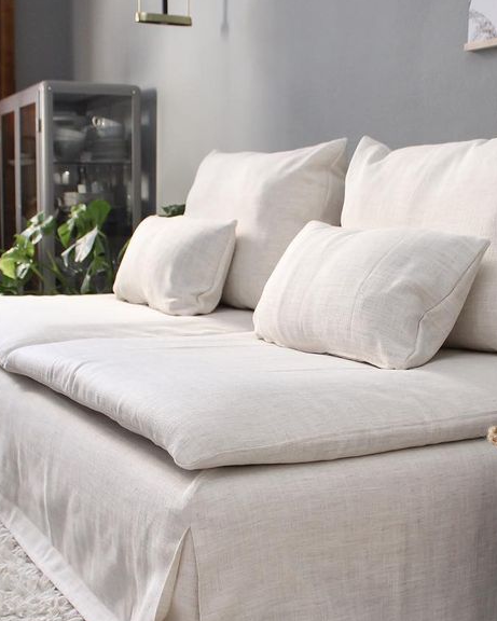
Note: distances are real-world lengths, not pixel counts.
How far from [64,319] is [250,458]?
128 centimetres

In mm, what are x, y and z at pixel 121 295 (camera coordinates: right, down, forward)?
(-414, -47, 3198)

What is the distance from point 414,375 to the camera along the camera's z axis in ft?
5.73

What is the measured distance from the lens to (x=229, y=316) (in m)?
2.78

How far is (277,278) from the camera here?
7.35ft

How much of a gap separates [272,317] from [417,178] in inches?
18.0

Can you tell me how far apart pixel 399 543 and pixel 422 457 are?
14cm

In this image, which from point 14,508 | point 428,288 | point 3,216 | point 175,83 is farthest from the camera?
point 3,216

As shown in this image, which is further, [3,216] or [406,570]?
[3,216]

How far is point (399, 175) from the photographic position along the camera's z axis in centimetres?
228

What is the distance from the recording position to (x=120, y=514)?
5.15 ft

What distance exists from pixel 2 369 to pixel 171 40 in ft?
7.15

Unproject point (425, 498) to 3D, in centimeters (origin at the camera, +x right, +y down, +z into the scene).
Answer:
(28, 30, 153)

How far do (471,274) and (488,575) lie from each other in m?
0.58

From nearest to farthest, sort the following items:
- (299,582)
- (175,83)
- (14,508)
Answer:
(299,582)
(14,508)
(175,83)

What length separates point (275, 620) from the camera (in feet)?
4.69

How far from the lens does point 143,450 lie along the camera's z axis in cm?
161

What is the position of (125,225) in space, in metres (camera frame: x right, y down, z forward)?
(-0.55, -0.38, 4.37)

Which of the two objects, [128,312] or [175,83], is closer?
[128,312]

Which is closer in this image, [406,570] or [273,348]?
[406,570]

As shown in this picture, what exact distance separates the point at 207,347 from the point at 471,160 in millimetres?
697

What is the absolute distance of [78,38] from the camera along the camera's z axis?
5173 millimetres

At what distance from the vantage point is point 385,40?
2836mm
